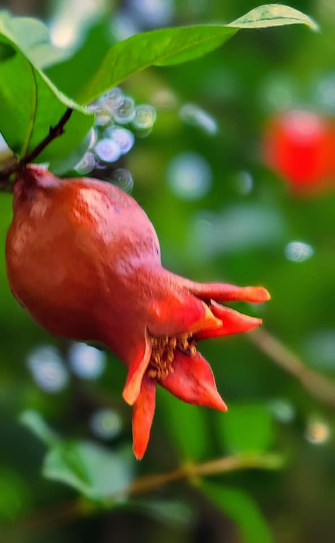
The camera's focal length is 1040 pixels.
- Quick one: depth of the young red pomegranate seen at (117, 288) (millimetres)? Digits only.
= 209
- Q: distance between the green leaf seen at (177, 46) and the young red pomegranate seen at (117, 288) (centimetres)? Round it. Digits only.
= 5
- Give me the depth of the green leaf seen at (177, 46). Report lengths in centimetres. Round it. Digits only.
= 22
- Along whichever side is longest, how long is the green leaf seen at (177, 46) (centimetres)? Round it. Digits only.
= 5
